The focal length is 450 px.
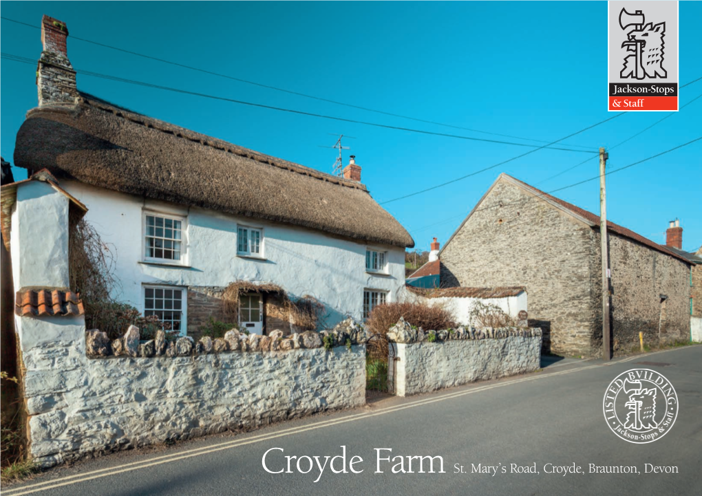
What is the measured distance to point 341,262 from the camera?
600 inches

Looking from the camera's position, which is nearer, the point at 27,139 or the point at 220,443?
the point at 220,443

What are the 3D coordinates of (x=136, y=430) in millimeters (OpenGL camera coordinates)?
(-2587, -2201, -5426)

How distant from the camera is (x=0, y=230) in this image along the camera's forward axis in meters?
5.32

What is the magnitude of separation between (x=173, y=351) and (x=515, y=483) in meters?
4.30

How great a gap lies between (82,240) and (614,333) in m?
20.0

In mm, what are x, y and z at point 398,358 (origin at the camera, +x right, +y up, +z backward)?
(954, -2229, -9102)

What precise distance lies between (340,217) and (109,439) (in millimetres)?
10768

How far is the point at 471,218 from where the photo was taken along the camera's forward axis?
23.4 metres

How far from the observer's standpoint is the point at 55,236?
5.17m

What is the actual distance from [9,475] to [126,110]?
439 inches

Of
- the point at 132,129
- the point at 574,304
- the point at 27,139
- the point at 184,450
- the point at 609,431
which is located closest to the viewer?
the point at 184,450

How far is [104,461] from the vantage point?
5078 mm

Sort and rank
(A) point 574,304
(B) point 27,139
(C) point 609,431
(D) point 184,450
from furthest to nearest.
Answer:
(A) point 574,304
(B) point 27,139
(C) point 609,431
(D) point 184,450

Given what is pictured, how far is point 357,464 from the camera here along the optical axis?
5.32 m

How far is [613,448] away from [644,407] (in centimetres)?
279

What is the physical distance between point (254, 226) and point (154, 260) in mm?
3090

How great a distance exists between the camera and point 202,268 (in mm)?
11656

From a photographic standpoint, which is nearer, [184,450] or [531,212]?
[184,450]

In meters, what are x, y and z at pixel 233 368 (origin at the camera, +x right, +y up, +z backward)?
(-1.64, -1.68, -6.29)

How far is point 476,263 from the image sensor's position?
22562mm

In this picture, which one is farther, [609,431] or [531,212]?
[531,212]

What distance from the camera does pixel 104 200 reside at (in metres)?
10.2
